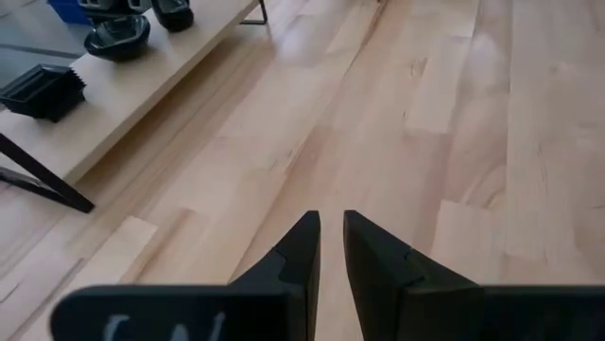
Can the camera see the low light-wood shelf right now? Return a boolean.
true
